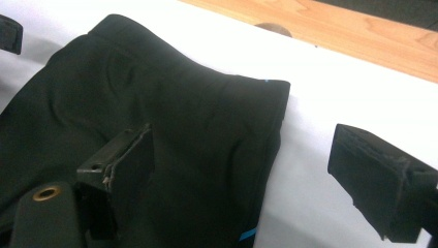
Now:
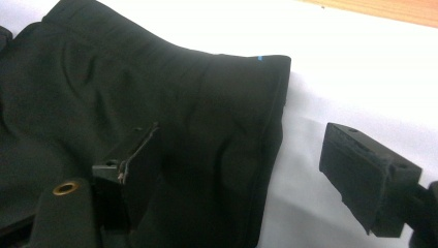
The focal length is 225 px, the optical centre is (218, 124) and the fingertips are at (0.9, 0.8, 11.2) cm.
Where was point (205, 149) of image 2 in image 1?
[221, 147]
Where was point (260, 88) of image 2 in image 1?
[266, 105]
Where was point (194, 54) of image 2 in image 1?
[216, 72]
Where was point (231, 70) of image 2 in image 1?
[243, 89]
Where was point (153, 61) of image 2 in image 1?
[181, 75]
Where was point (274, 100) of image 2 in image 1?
[276, 113]
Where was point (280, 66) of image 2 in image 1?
[281, 89]
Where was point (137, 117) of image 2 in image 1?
[166, 118]
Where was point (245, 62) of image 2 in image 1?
[255, 83]
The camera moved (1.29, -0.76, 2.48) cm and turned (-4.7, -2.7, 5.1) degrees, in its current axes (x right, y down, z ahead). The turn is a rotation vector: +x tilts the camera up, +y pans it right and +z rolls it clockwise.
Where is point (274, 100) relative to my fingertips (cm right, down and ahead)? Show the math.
Same point in image 1: (276, 113)
Lens distortion: small
Corrected for the turn = (276, 113) rotated by (4.7, 2.7, -5.1) degrees = (286, 88)
Disparity in x = 286 − 274 = 12 px
Pixels from centre = 286 − 218 = 68 px
Depth = (focal length × move right − pixels from centre × move ahead) / disparity = (225 × 1.29 − 68 × 2.48) / 12 = (290.25 − 168.64) / 12 = 121.61 / 12 = 10.1 cm
Right of the camera = (x − centre x) × depth / focal length = (274 − 218) × 10.1 / 225 = 2.5 cm
Down from the camera = (y − centre y) × depth / focal length = (100 − 124) × 10.1 / 225 = -1.1 cm
From the fingertips = (right, down, depth) − fingertips = (2.5, -1.1, 10.1) − (0.9, 0.8, 11.2) = (1.6, -1.9, -1.1) cm
Between the fingers? no
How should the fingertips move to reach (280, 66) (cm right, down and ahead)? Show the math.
Same point in image 1: (281, 89)
Lens distortion: small
Corrected for the turn = (281, 89) rotated by (4.7, 2.7, -5.1) degrees = (289, 63)
Disparity in x = 289 − 280 = 9 px, too small to triangulate
Estimated depth ≈ 11.5 cm
Right of the camera = (x − centre x) × depth / focal length = (280 − 218) × 11.5 / 225 = 3.2 cm
Down from the camera = (y − centre y) × depth / focal length = (66 − 124) × 11.5 / 225 = -3.0 cm
From the fingertips = (right, down, depth) − fingertips = (3.2, -3.0, 11.5) − (0.9, 0.8, 11.2) = (2.3, -3.8, 0.3) cm
Between the fingers? no
